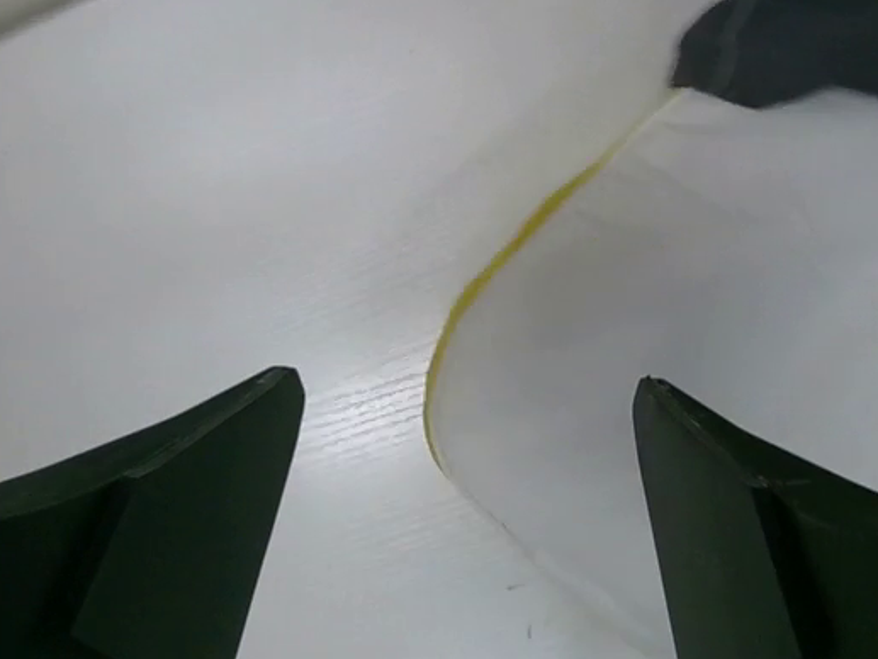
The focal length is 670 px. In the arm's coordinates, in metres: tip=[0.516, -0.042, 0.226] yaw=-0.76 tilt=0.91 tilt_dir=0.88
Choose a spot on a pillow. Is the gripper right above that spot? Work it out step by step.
Pillow: at (763, 340)
Spot straight below the gripper: (513, 352)
Error right in the image: about 0.127 m
Error up in the image: about 0.007 m
Image right, in the arm's axes = (cos(yaw), sin(yaw)) = (cos(-0.76), sin(-0.76)) = (0.725, -0.689)
Image up, in the arm's axes = (-sin(yaw), cos(yaw)) = (0.689, 0.725)
Move = error right * image right + error up * image up = 0.127 * (0.725, -0.689) + 0.007 * (0.689, 0.725) = (0.097, -0.082) m
New position = tip + move = (0.516, -0.042) + (0.097, -0.082) = (0.613, -0.124) m
Distance to move = sqrt(0.097^2 + (-0.082)^2) = 0.127 m
Lined up (within 0.02 m)? 0.127 >= 0.02, so no
